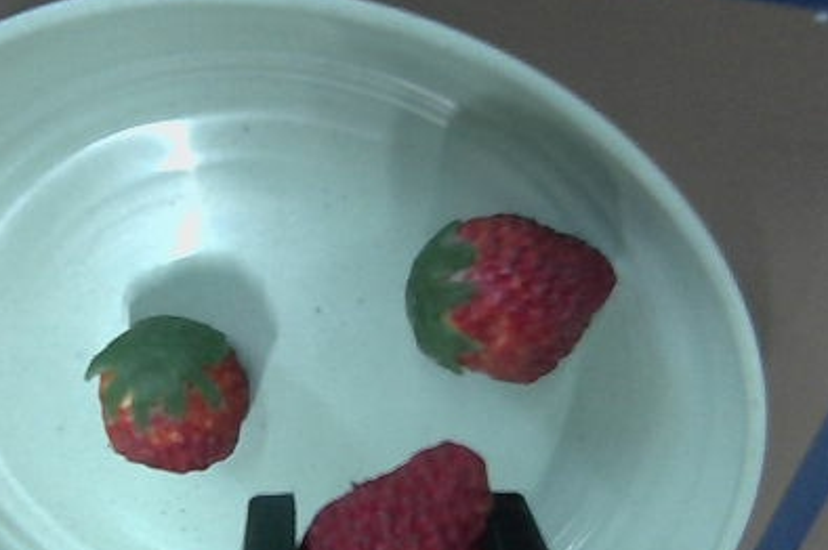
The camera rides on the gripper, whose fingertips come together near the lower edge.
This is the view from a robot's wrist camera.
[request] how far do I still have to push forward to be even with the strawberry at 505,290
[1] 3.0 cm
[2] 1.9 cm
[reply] [2] 1.9 cm
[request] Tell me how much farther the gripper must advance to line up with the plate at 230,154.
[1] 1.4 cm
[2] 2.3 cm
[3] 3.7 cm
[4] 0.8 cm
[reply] [3] 3.7 cm
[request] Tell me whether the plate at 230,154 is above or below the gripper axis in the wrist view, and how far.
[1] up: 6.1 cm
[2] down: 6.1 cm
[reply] [1] up: 6.1 cm
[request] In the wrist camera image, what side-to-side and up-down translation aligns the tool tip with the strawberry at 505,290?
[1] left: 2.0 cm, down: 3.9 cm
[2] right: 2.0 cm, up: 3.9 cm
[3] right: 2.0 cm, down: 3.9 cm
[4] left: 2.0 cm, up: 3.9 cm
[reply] [2] right: 2.0 cm, up: 3.9 cm
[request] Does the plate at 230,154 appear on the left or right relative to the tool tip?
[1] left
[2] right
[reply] [1] left
